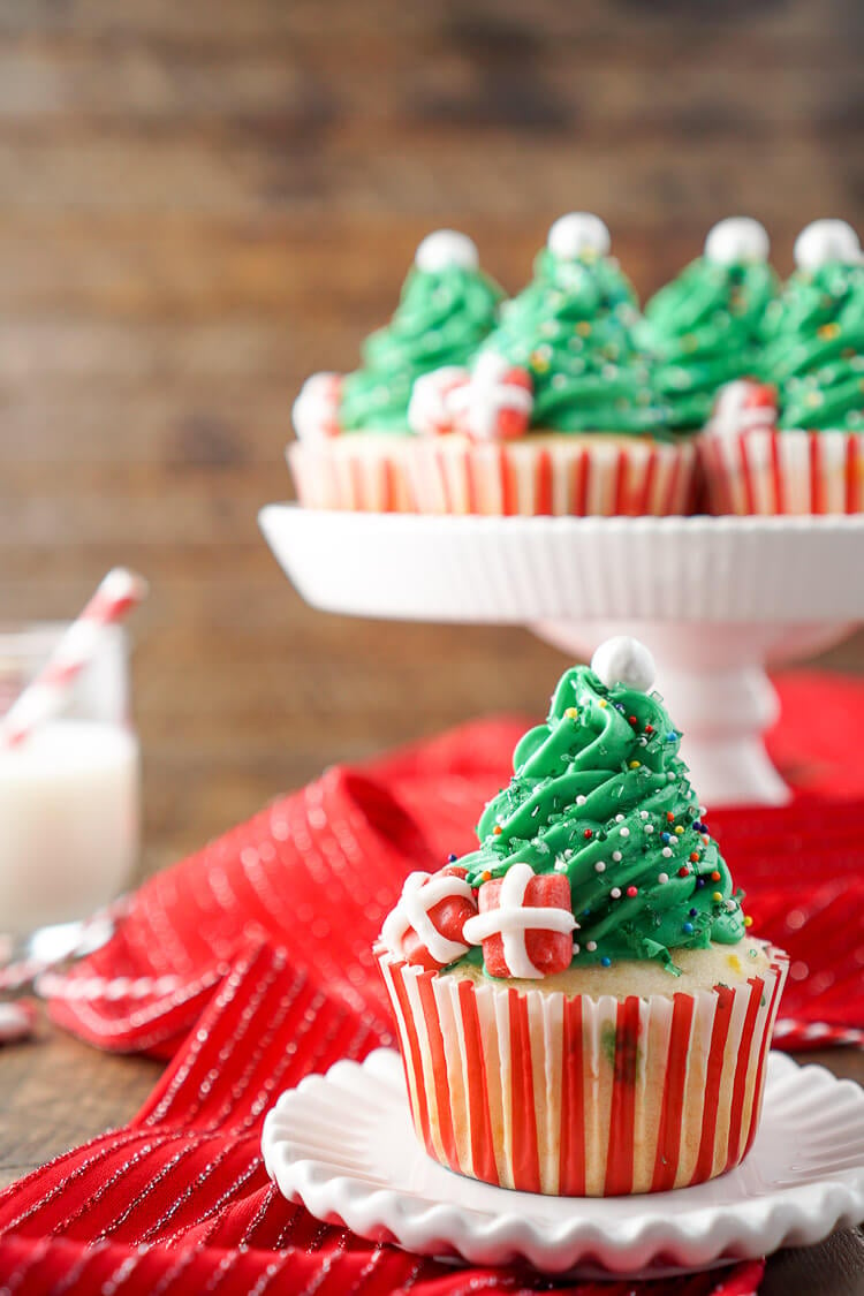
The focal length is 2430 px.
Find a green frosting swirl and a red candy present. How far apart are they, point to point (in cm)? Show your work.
Green frosting swirl: pixel (613, 827), depth: about 44.1 cm
Red candy present: pixel (523, 924), depth: about 42.3 cm
Offset in the image plane: about 2.3 cm
Depth offset = 44.1 - 42.3 = 1.8 cm
Total distance = sqrt(offset in the image plane^2 + depth offset^2) = sqrt(2.3^2 + 1.8^2) = 2.9 cm
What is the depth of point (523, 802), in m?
0.45
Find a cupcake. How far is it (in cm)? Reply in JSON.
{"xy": [585, 965], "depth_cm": 43.3}
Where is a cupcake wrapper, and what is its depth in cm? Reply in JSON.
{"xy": [583, 1081], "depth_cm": 43.0}
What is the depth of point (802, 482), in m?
0.62
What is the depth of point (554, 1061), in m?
0.43
